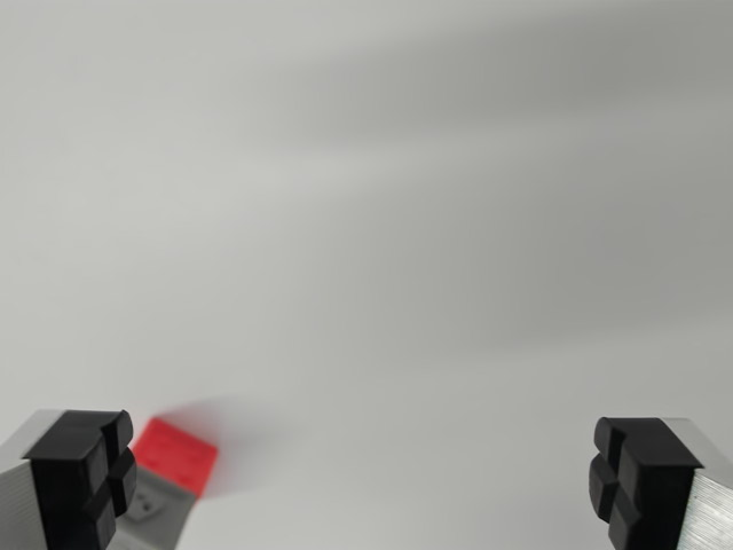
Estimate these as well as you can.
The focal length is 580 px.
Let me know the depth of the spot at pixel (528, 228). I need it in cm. around 38.6 centimetres
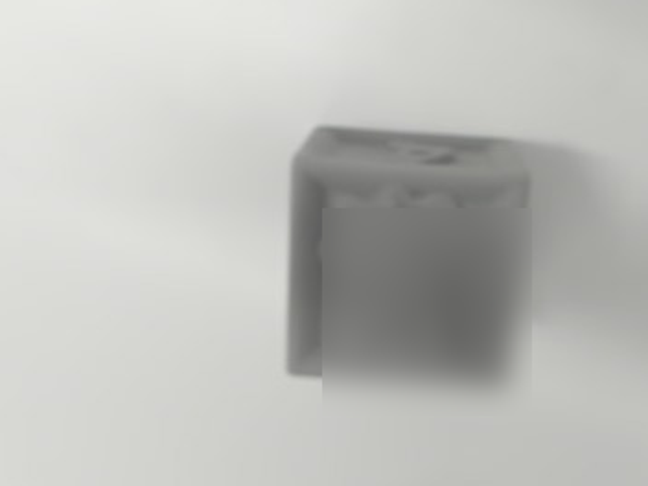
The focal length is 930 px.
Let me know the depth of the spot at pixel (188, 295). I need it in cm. around 28.0 centimetres
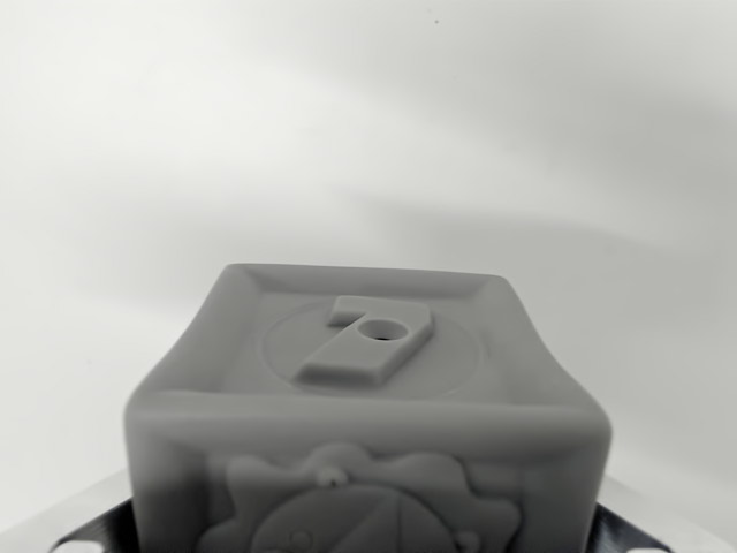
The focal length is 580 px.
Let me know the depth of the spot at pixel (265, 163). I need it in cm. around 18.3 centimetres
